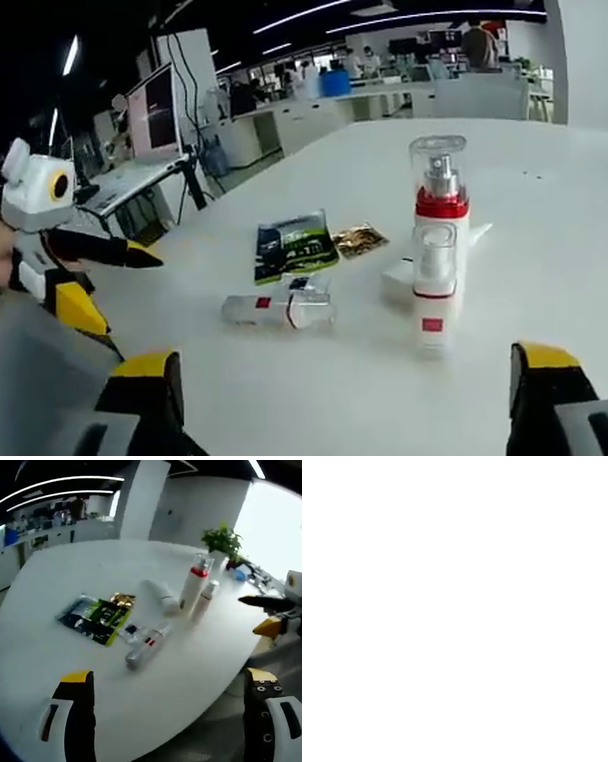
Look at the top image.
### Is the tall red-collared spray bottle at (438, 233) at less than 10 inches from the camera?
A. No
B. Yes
B

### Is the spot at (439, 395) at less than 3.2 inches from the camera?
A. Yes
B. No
B

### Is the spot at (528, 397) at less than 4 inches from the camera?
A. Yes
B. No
A

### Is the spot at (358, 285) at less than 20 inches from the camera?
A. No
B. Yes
B

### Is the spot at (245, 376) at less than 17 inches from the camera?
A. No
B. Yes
B

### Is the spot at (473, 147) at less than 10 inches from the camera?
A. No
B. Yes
A

